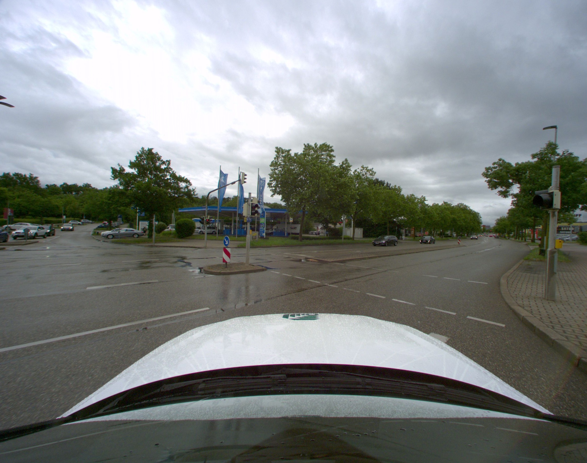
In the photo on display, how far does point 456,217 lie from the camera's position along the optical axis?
72.4 m

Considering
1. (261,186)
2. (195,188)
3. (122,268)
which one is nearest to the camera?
(122,268)

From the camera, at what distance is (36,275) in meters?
6.72

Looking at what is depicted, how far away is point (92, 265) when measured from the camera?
8744 mm

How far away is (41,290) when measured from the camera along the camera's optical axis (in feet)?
16.7

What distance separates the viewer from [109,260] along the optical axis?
34.3ft

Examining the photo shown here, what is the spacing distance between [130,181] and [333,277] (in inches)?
1032

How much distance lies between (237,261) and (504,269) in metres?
12.5

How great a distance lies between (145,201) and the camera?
24.9m

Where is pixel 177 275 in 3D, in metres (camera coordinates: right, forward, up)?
(-4.04, 7.39, -1.50)

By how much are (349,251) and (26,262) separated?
1793 cm

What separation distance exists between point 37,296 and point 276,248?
16.6m

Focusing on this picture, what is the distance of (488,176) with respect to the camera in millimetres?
23311

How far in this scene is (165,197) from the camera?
25577 millimetres

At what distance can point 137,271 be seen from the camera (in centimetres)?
778

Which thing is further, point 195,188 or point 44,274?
point 195,188

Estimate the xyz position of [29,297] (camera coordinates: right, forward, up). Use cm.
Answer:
(-576, 472, -143)

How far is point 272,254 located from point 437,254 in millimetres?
12445

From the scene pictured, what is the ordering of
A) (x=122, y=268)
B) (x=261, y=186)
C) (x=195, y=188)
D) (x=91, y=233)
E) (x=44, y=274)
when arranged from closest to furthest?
(x=44, y=274) → (x=122, y=268) → (x=195, y=188) → (x=261, y=186) → (x=91, y=233)

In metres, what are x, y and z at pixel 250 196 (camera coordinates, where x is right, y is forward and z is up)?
(-2.09, 9.70, 1.47)

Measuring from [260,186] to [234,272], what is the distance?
2484 cm

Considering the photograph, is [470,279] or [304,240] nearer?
[470,279]

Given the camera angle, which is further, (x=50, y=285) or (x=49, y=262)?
(x=49, y=262)
